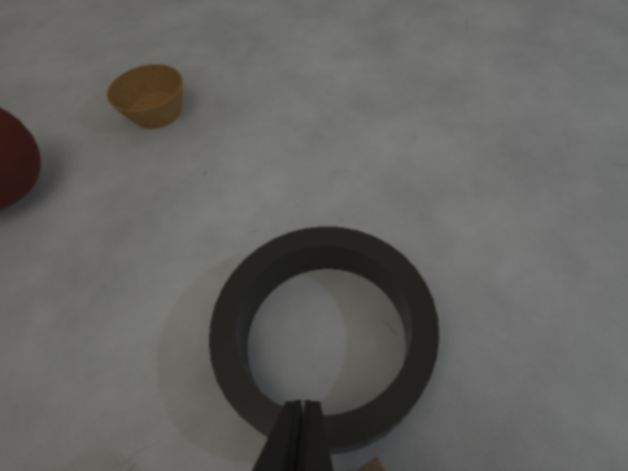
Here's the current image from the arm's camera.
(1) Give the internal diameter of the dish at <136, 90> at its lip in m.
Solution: 0.05 m
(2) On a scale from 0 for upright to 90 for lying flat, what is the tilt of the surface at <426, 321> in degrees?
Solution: 90 deg
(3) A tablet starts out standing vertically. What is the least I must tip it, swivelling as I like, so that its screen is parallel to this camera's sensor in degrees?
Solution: 57 deg
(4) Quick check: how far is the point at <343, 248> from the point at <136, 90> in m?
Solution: 0.21 m
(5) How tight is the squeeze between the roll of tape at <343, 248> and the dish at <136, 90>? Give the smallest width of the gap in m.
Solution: 0.13 m
